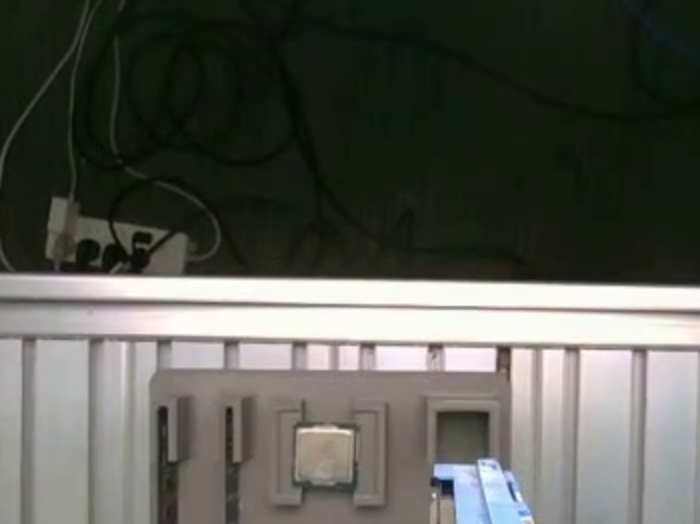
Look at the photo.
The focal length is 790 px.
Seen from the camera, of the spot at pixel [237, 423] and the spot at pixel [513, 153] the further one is the spot at pixel [513, 153].
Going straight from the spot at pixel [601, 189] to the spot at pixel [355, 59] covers 0.5m.
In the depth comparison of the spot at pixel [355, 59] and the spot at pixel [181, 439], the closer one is the spot at pixel [181, 439].
